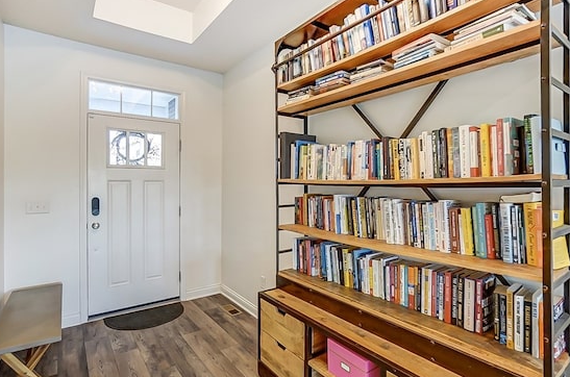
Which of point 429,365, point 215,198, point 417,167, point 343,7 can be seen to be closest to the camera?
point 429,365

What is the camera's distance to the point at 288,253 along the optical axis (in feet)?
8.89

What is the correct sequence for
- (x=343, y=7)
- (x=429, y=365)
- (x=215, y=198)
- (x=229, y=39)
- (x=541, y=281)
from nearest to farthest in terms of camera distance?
(x=541, y=281) < (x=429, y=365) < (x=343, y=7) < (x=229, y=39) < (x=215, y=198)

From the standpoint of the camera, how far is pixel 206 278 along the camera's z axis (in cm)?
363

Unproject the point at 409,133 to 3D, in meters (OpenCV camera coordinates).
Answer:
(0.69, -0.30, 1.76)

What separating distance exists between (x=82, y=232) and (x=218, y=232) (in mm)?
1348

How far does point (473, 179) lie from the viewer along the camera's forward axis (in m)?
1.25

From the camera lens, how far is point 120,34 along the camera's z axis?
9.16 feet

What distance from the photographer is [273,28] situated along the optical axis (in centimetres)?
266

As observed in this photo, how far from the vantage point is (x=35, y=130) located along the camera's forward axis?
2.74m

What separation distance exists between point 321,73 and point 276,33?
1.03 m

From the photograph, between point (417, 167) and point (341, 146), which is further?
point (341, 146)

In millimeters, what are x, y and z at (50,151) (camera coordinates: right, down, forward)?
(-2064, -322, 2804)

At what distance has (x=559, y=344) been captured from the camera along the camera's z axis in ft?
3.69

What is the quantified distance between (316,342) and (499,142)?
53.2 inches

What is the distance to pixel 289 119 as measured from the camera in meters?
2.69

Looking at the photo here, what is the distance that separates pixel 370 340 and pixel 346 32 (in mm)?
1646

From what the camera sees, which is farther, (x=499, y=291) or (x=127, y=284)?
(x=127, y=284)

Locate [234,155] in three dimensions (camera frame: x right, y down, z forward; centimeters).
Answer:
(-54, -35, 345)

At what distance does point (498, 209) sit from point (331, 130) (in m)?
1.24

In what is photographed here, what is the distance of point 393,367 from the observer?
1.27 metres

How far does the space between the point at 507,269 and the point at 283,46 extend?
6.58ft

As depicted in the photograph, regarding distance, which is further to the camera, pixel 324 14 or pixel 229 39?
pixel 229 39
